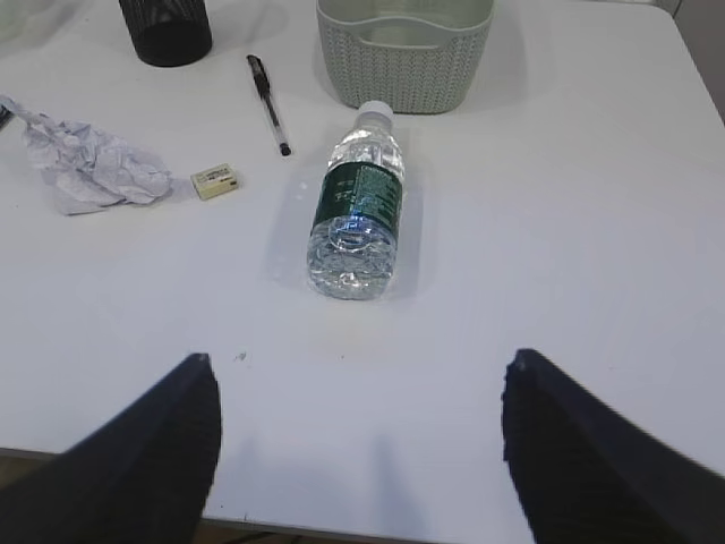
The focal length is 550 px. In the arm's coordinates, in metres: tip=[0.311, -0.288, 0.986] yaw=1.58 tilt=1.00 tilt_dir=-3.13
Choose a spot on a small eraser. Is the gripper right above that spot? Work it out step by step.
Small eraser: pixel (213, 179)
Going straight down, the gripper lands at: (352, 517)
Error right in the picture ~ -0.112 m
Error up in the picture ~ 0.251 m
Picture right, in the arm's axes = (cos(yaw), sin(yaw)) = (cos(1.58), sin(1.58)) = (-0.009, 1.000)
Picture up, in the arm's axes = (-sin(yaw), cos(yaw)) = (-1.000, -0.009)
Move = error right * picture right + error up * picture up = -0.112 * (-0.009, 1.000) + 0.251 * (-1.000, -0.009) = (-0.250, -0.114) m
Goal = tip + move = (0.311, -0.288) + (-0.250, -0.114) = (0.061, -0.402) m
Length of the move = sqrt((-0.250)**2 + (-0.114)**2) = 0.275 m
Lined up (within 0.02 m)? 0.275 >= 0.02, so no
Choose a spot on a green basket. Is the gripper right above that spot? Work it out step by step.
Green basket: pixel (404, 47)
Going straight down, the gripper lands at: (352, 517)
Error right in the picture ~ 0.043 m
Error up in the picture ~ 0.341 m
Picture right, in the arm's axes = (cos(yaw), sin(yaw)) = (cos(1.58), sin(1.58)) = (-0.009, 1.000)
Picture up, in the arm's axes = (-sin(yaw), cos(yaw)) = (-1.000, -0.009)
Move = error right * picture right + error up * picture up = 0.043 * (-0.009, 1.000) + 0.341 * (-1.000, -0.009) = (-0.341, 0.040) m
Goal = tip + move = (0.311, -0.288) + (-0.341, 0.040) = (-0.030, -0.248) m
Length of the move = sqrt((-0.341)**2 + 0.040**2) = 0.343 m
Lined up (within 0.02 m)? 0.343 >= 0.02, so no
